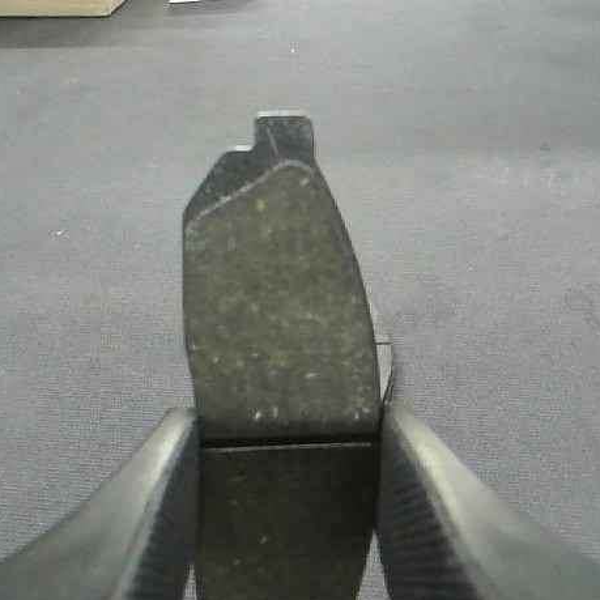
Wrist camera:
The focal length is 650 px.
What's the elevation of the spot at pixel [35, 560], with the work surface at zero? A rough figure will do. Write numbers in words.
twenty-five centimetres

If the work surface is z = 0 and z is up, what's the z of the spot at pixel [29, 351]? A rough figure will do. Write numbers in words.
zero centimetres

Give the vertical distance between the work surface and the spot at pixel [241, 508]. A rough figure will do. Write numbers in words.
twenty-two centimetres

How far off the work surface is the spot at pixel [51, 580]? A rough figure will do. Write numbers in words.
twenty-six centimetres

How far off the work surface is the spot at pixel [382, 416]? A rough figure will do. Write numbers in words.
twenty-three centimetres

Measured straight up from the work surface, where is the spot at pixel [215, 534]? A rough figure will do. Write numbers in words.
twenty-one centimetres

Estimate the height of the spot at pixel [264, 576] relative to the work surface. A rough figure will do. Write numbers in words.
twenty centimetres

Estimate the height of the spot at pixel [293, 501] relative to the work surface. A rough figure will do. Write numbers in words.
twenty-two centimetres

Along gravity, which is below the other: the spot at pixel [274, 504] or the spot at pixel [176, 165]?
the spot at pixel [176, 165]

